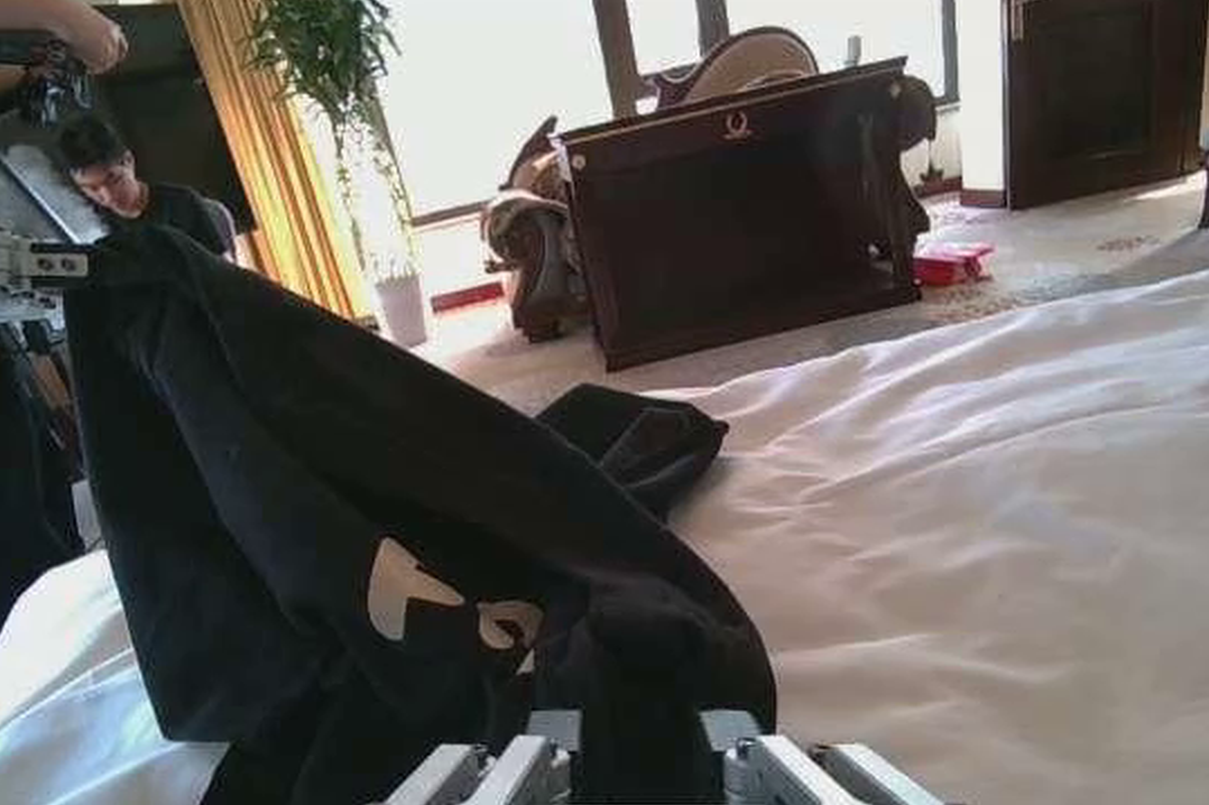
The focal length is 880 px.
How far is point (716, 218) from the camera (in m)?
3.07
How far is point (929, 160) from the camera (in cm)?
483.7
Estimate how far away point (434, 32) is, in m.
4.43
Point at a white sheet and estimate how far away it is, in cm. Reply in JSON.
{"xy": [1019, 539], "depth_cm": 35.1}
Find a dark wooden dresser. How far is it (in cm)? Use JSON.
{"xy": [745, 214], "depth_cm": 308.5}
